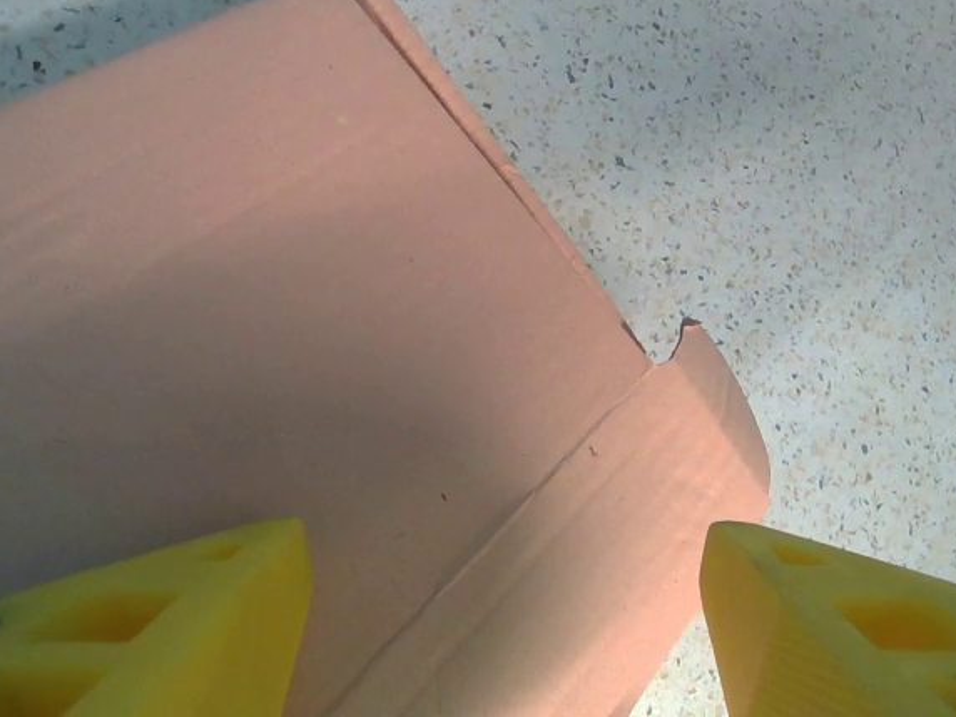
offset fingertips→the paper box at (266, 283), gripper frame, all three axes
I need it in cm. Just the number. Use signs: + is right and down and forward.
-3.8, -3.0, 2.7
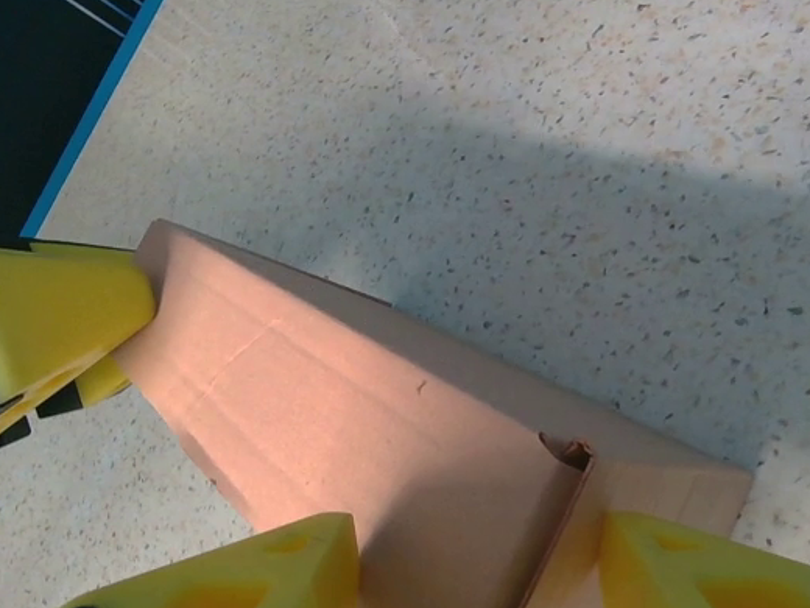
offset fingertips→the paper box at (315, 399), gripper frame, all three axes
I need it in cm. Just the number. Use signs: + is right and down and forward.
-3.0, -0.8, 2.7
